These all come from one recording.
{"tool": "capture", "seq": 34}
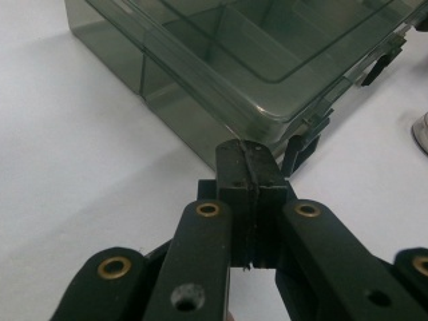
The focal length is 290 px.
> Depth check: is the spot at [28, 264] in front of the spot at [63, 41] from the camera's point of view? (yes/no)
Yes.
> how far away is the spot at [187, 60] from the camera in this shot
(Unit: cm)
10.7 centimeters.
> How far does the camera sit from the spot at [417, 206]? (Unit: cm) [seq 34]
16.2 centimeters.
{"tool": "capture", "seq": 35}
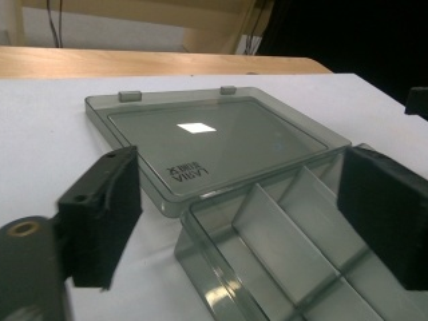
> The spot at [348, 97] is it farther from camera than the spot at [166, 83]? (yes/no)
Yes.
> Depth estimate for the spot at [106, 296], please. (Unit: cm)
13.7 centimeters.
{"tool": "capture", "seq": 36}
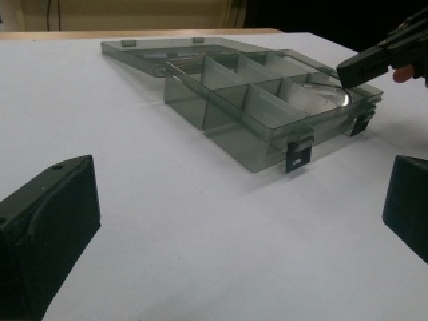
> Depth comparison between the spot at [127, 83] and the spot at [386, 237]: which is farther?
The spot at [127, 83].
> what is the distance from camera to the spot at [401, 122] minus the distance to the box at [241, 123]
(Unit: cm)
15.4 centimeters.
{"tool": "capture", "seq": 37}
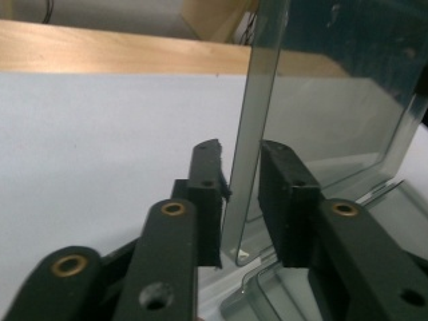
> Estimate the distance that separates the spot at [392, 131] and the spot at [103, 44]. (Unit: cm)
28.0 centimeters.
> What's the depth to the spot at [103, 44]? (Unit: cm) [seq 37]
29.8 centimeters.
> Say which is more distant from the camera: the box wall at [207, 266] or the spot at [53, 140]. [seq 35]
The spot at [53, 140].
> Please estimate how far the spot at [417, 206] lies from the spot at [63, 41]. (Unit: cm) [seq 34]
21.4 centimeters.
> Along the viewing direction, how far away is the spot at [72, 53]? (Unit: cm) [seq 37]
26.8 centimeters.
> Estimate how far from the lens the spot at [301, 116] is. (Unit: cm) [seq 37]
15.4 centimeters.
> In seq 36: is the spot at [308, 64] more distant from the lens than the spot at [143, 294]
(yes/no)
Yes.
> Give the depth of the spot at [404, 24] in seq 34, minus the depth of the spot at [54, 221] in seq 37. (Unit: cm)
4.0 centimeters.
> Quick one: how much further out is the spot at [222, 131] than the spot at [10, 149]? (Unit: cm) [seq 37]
9.4 centimeters.
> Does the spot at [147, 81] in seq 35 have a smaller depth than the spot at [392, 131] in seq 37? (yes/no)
No.
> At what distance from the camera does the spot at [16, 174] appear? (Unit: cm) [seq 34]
11.0 centimeters.
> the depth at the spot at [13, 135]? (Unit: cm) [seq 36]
20.3 centimeters.
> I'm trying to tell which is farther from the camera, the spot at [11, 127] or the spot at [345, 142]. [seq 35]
The spot at [345, 142].
